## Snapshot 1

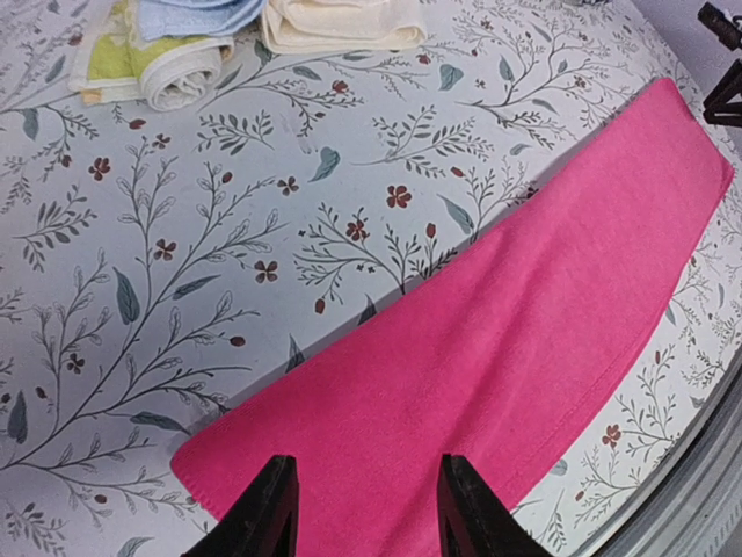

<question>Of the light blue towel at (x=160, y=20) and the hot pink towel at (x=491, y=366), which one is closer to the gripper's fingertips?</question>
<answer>The hot pink towel.</answer>
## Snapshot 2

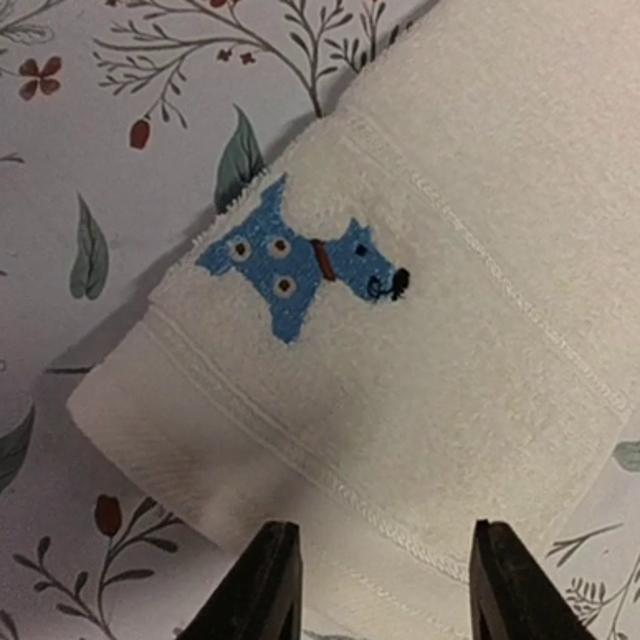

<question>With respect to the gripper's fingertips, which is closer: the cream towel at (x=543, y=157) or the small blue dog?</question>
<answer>The small blue dog.</answer>
